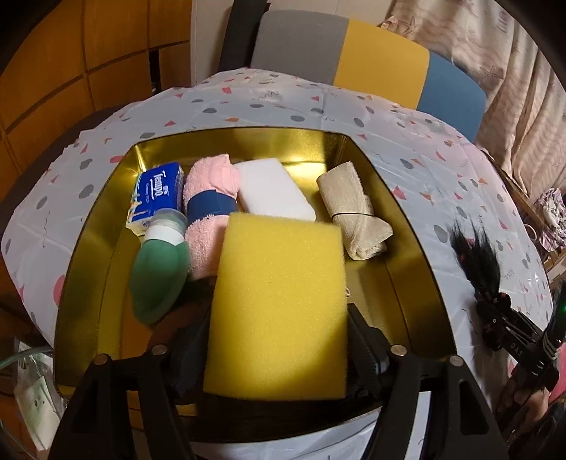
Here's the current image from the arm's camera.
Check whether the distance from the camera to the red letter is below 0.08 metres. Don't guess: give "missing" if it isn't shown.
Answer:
missing
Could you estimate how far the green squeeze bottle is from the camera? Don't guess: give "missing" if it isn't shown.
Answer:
roughly 0.128 metres
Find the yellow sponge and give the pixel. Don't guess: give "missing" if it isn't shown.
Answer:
(279, 304)
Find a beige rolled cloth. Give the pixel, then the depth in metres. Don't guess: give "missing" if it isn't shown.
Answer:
(354, 209), 0.202 metres
